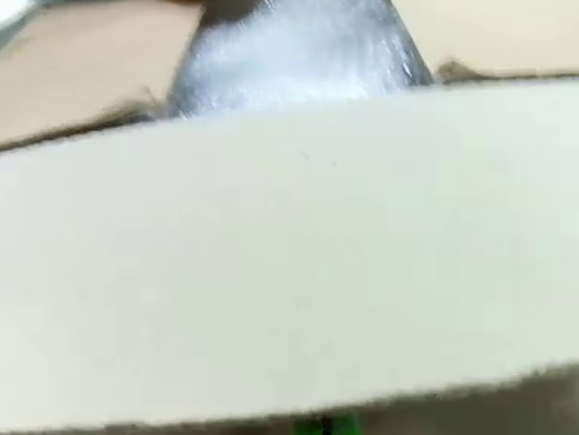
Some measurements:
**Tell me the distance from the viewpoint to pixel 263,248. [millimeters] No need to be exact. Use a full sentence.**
From the lens, pixel 263,248 is about 120 millimeters away.

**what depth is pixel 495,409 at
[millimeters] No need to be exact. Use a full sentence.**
The depth of pixel 495,409 is 203 millimeters.

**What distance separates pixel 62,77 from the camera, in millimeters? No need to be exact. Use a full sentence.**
The range from the camera to pixel 62,77 is 244 millimeters.

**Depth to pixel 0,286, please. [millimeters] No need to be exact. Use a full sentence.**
In this image, the depth of pixel 0,286 is roughly 121 millimeters.

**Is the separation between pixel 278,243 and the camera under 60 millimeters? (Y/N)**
N.

